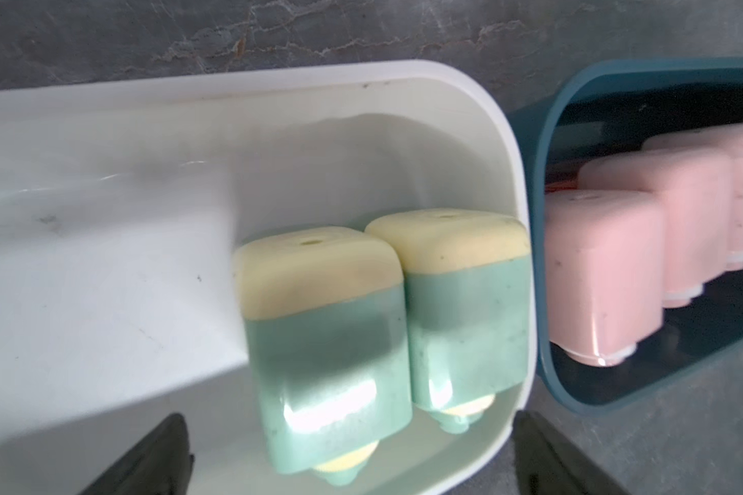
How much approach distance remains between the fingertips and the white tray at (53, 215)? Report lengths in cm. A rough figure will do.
approx. 7 centimeters
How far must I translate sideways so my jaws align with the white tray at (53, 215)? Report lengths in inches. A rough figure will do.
5 inches to the left
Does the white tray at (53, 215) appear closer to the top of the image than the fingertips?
yes
